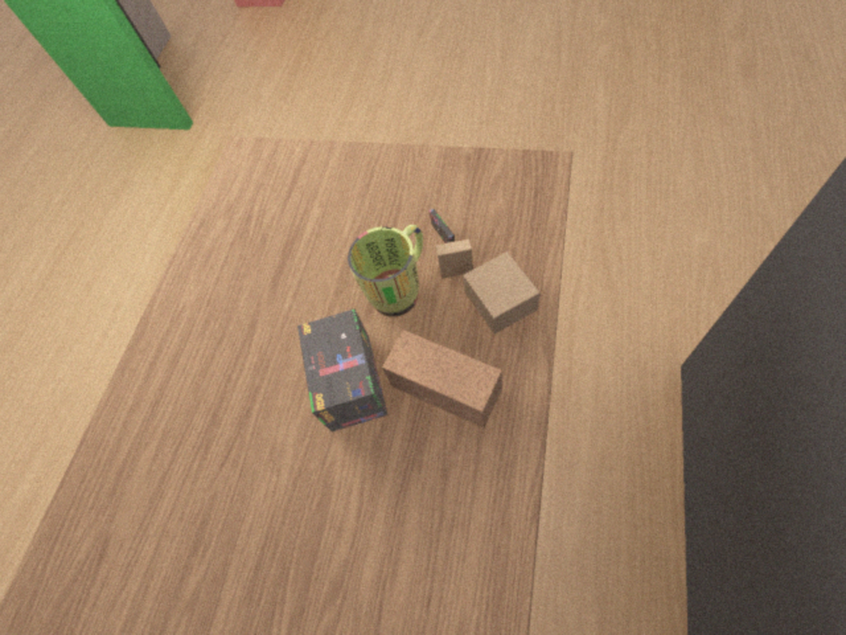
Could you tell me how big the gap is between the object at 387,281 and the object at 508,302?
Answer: About 5.4 cm
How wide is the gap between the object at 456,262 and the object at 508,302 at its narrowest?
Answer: About 2.0 cm
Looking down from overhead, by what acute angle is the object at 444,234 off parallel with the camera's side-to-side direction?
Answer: About 61 deg
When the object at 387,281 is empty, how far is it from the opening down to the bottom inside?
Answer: About 9.0 cm
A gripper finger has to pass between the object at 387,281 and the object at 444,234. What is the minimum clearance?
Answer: About 3.4 cm
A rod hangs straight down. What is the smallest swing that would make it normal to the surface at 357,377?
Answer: About 0 deg
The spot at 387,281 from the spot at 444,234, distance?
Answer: About 14.5 cm
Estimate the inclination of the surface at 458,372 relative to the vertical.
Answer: About 90 deg
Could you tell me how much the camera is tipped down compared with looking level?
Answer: About 61 deg
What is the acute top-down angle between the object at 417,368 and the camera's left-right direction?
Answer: About 27 deg
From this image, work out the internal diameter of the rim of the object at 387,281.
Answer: About 6.9 cm
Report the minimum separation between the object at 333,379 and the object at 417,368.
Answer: About 1.2 cm
